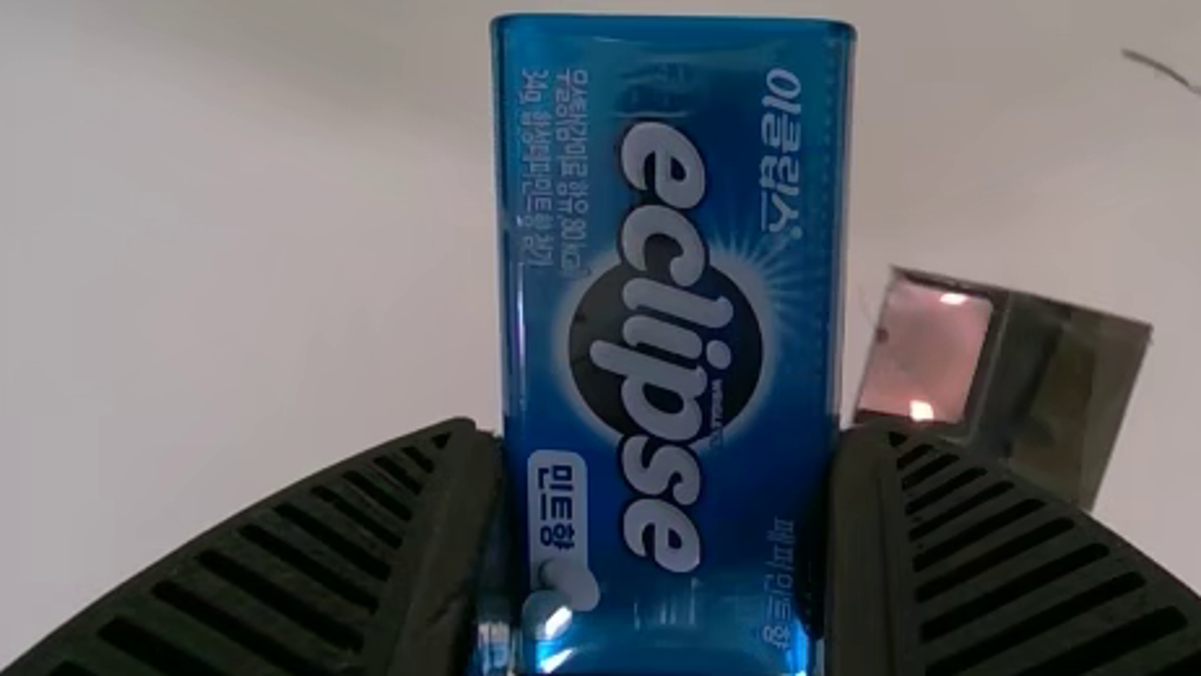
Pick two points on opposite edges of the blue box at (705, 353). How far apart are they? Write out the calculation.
Actual size: about 3.7 cm
Edge pixels: (504, 349), (837, 356)
Size in pixels = sqrt((837 - 504)^2 + (356 - 349)^2) = 333 px
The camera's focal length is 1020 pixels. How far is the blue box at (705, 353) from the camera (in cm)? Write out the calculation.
Depth = focal length * actual size / size in pixels = 1020 * 3.7 / 333 = 11.3 cm
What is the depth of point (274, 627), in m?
0.085
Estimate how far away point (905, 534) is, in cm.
10.0
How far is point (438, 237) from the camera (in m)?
0.197
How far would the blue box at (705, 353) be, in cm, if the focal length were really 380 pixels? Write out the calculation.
Depth = focal length * actual size / size in pixels = 380 * 3.7 / 333 = 4.2 cm
